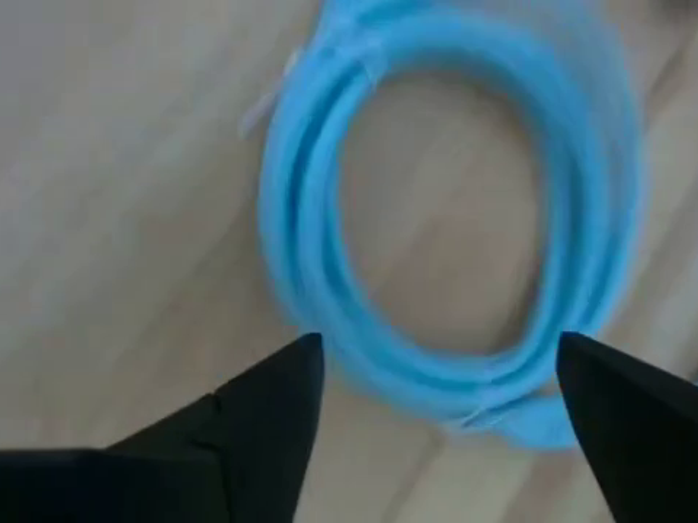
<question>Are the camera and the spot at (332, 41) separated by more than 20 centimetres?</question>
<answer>no</answer>
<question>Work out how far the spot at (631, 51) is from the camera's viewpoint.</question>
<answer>17.0 centimetres</answer>
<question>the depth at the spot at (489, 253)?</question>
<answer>15.4 centimetres</answer>
